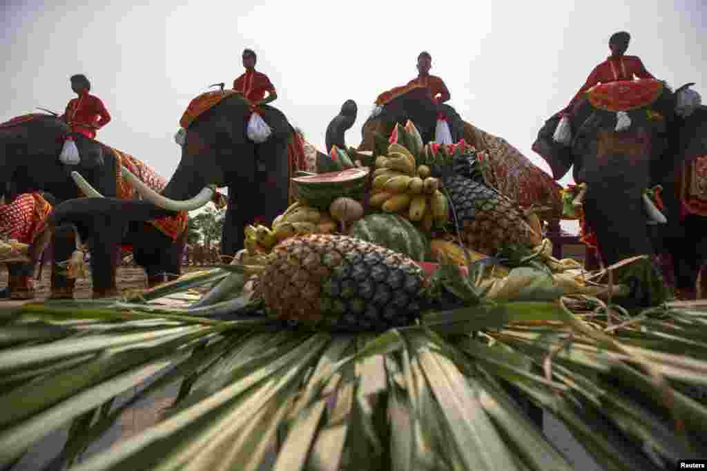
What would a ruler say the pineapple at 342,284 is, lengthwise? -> 19.8 cm
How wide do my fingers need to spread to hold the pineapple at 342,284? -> 11.4 cm
